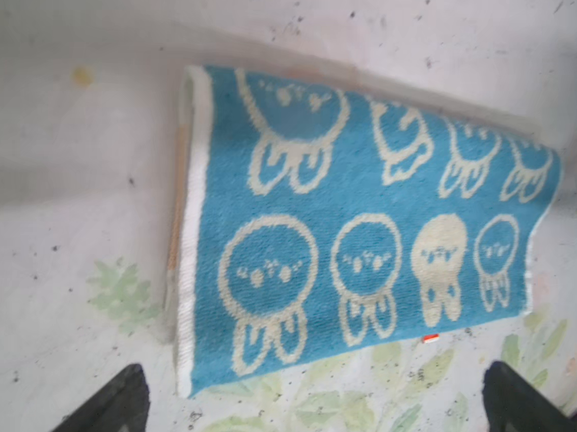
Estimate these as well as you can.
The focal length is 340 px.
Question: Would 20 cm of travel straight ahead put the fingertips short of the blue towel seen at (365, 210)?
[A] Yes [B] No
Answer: [B]

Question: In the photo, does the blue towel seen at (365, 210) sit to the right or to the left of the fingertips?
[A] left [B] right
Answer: [B]

